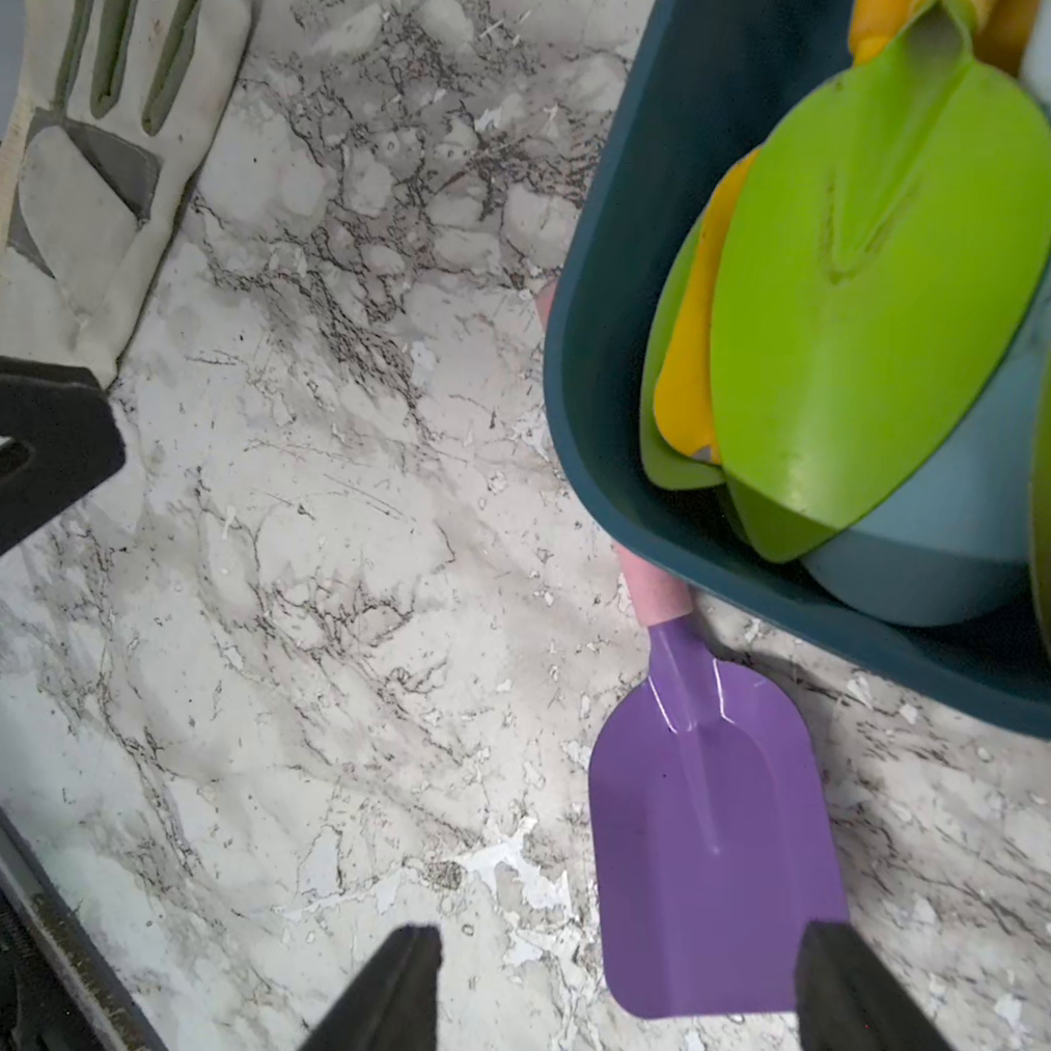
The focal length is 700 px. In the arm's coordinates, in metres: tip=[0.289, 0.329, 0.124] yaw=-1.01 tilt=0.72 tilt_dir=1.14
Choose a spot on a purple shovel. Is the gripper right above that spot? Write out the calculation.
Purple shovel: pixel (716, 858)
Where the gripper would land: (772, 821)
Error right in the picture ≈ -0.016 m
Error up in the picture ≈ -0.011 m
Picture right, in the arm's axes = (cos(yaw), sin(yaw)) = (cos(-1.01), sin(-1.01)) = (0.532, -0.847)
Picture up, in the arm's axes = (-sin(yaw), cos(yaw)) = (0.847, 0.532)
Move = error right · picture right + error up · picture up = -0.016 · (0.532, -0.847) + (-0.011) · (0.847, 0.532) = (-0.018, 0.008) m
New position = tip + move = (0.289, 0.329) + (-0.018, 0.008) = (0.271, 0.337) m
Distance to move = √((-0.018)² + 0.008²) = 0.01970 m
Lined up (within 0.02 m)? 0.01970 < 0.02, so yes
